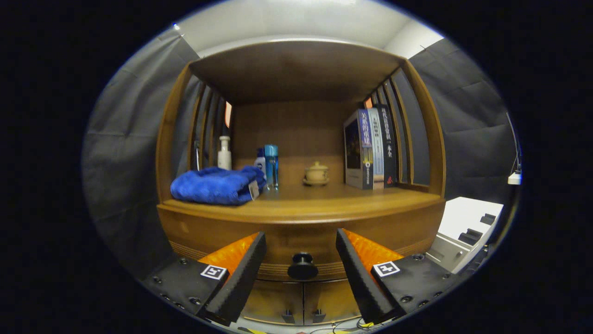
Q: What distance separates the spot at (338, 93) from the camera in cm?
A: 49.8 centimeters
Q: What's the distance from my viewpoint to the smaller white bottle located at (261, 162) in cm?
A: 49.1 centimeters
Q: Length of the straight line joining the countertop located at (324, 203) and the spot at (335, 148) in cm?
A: 38.3 centimeters
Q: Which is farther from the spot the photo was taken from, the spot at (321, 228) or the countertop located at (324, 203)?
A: The countertop located at (324, 203)
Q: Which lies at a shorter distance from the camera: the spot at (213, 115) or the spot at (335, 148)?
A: The spot at (213, 115)
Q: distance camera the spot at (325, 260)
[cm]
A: 18.5 centimeters
